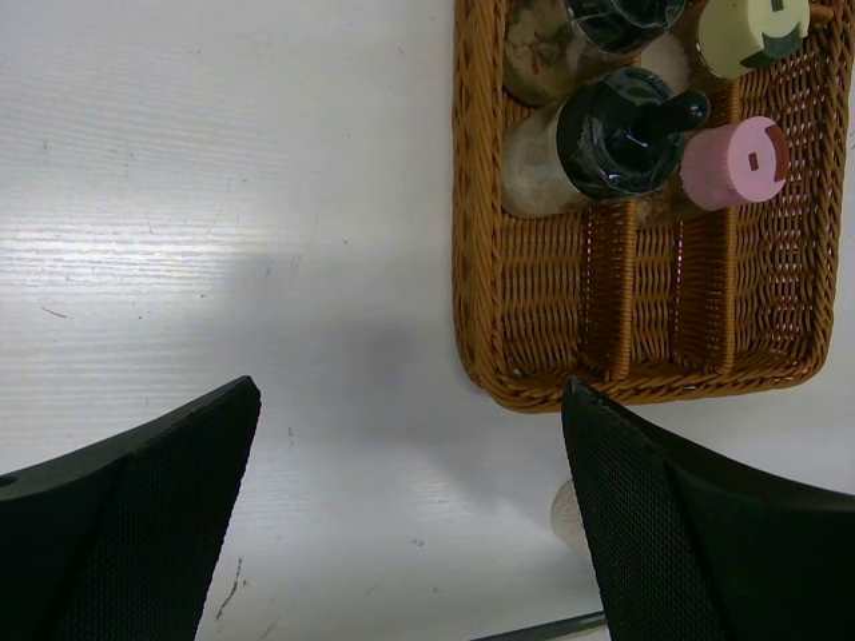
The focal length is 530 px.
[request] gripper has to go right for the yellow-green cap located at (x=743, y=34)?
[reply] Yes
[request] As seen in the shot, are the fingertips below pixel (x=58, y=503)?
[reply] No
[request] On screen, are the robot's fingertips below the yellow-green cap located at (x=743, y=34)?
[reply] Yes
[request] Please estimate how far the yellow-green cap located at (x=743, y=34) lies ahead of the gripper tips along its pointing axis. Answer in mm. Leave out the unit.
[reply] 220
